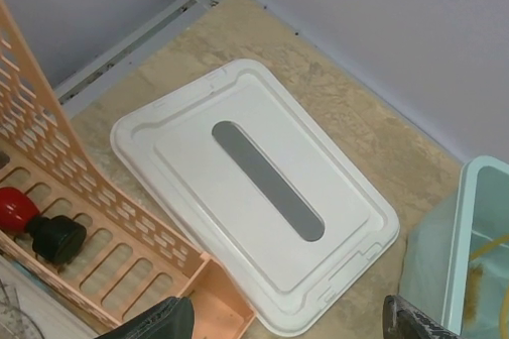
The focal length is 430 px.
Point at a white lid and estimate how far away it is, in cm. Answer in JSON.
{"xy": [256, 184], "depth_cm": 47.1}
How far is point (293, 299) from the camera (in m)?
0.45
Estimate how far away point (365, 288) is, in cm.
49.1
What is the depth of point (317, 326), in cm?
45.6
